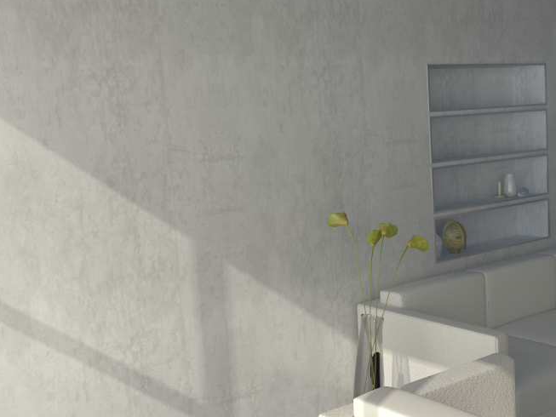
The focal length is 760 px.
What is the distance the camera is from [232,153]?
307 cm

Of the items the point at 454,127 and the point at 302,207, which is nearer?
the point at 302,207

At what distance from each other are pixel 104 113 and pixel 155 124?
0.20 meters

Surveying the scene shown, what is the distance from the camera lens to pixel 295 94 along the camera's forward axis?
127 inches

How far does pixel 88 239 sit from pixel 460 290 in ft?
5.76

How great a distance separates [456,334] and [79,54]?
1771 millimetres

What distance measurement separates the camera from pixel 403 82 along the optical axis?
3586 mm

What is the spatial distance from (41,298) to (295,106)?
4.30ft

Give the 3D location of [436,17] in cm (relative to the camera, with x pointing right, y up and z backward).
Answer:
(78, 94, -369)

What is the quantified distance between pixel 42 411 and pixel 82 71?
1.21 m

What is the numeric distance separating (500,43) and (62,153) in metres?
2.42

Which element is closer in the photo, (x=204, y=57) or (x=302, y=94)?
(x=204, y=57)

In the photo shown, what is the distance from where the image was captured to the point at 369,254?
3.52m

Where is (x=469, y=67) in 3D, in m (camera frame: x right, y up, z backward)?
(1.04, 0.77, -4.10)

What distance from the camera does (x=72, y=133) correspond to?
2.69 meters

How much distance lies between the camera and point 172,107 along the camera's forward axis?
2.91 m

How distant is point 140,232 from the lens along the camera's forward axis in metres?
2.86

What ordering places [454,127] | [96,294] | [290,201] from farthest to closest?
[454,127], [290,201], [96,294]

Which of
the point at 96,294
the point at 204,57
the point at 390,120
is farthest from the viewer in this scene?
the point at 390,120

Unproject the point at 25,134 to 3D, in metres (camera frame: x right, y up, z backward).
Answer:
(-0.86, 0.25, -2.60)

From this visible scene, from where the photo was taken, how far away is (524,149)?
436cm

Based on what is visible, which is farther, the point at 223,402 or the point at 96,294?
the point at 223,402

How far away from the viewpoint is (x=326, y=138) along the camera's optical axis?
3.34m
